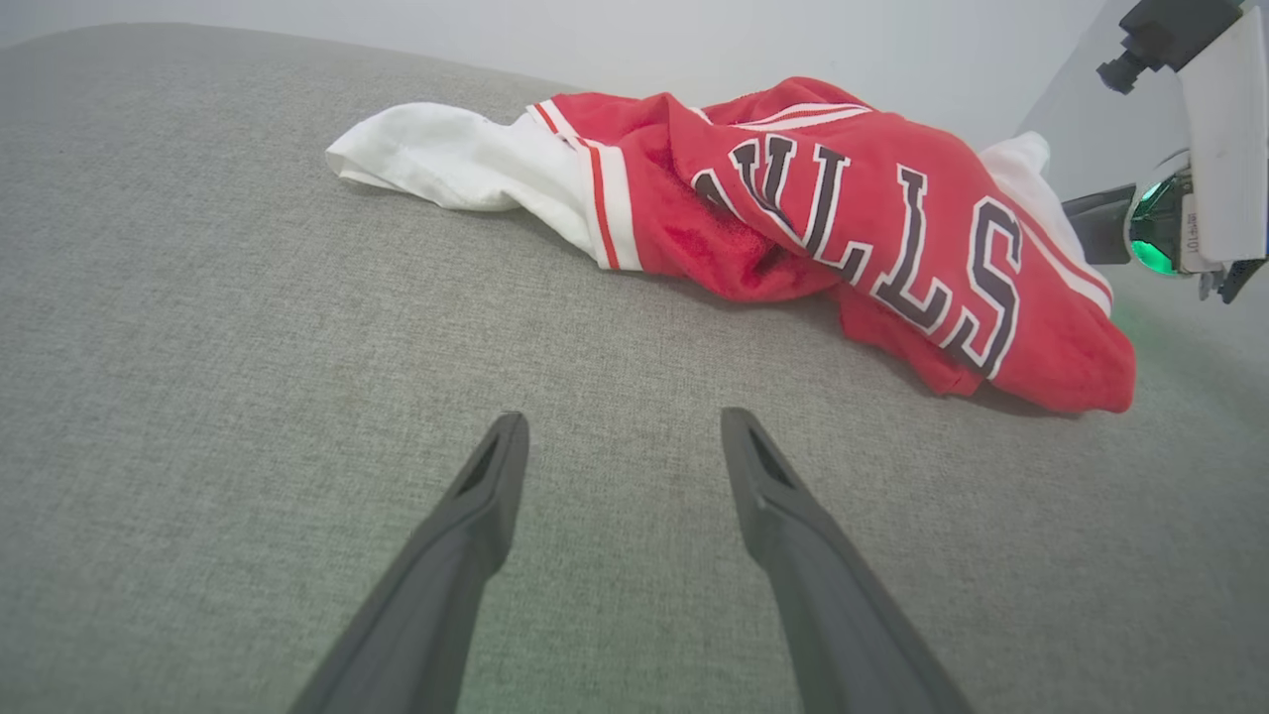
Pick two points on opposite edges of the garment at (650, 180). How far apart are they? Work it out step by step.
True size ≈ 30.6 cm
Opposite edges: (380, 114), (1111, 294)
Size in the image = √((1111 - 380)² + (294 - 114)²) = 753 px
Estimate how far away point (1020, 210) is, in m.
0.19
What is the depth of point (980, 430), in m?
0.19
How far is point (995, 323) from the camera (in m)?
0.17
